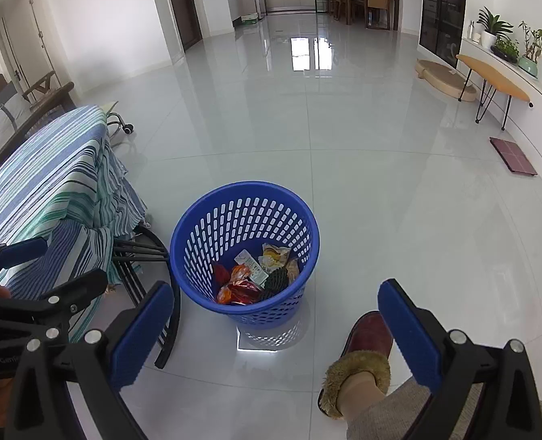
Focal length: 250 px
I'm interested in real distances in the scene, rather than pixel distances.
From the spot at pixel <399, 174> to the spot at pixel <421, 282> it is 0.41 metres.
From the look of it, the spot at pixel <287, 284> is 0.54 metres from the camera.
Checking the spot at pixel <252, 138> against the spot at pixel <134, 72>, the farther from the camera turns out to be the spot at pixel <134, 72>.
